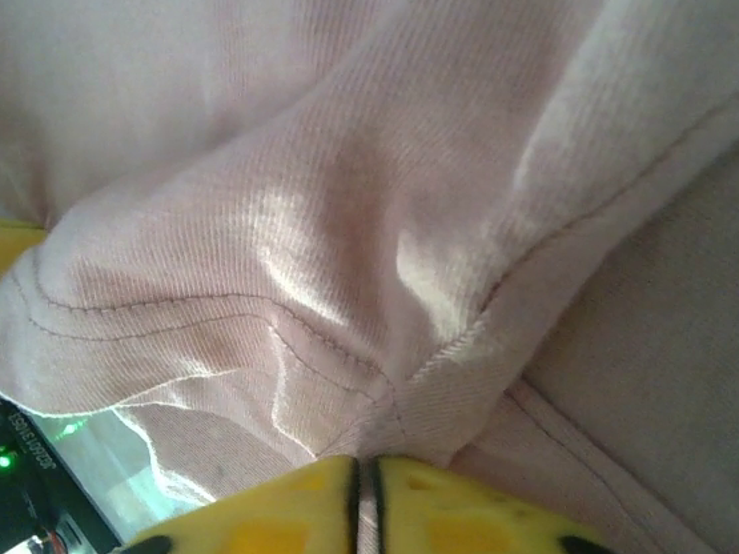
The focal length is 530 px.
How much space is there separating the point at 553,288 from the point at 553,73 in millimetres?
27

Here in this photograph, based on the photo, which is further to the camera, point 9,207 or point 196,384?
point 9,207

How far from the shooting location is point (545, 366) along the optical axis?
76 mm

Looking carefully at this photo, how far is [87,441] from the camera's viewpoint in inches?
9.28

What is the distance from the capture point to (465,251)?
2.80 inches

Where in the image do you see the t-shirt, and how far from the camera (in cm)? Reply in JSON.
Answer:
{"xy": [338, 197], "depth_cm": 7.9}

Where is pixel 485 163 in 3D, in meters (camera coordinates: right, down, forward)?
(0.016, -0.015, 0.071)

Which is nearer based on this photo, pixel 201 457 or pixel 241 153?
pixel 241 153

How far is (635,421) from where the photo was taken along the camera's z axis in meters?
0.070

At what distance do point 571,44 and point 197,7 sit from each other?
0.070 metres

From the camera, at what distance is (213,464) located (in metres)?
0.131

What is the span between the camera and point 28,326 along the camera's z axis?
10.3cm

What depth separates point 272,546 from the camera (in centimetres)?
6.3

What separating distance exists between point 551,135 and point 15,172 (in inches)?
6.84

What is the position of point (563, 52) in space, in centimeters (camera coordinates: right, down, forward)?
(2.3, -2.7, 6.3)

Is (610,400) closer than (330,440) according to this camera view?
Yes

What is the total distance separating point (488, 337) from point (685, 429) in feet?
0.089

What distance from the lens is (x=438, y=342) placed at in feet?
0.259
